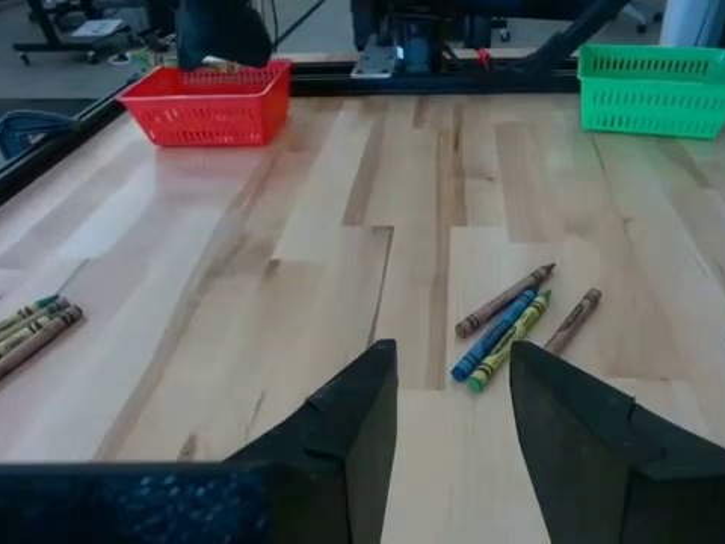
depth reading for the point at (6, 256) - 16 inches.
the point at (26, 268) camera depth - 15 inches.
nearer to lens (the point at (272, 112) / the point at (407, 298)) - The point at (407, 298).
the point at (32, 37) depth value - 160 inches.
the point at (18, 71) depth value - 136 inches.
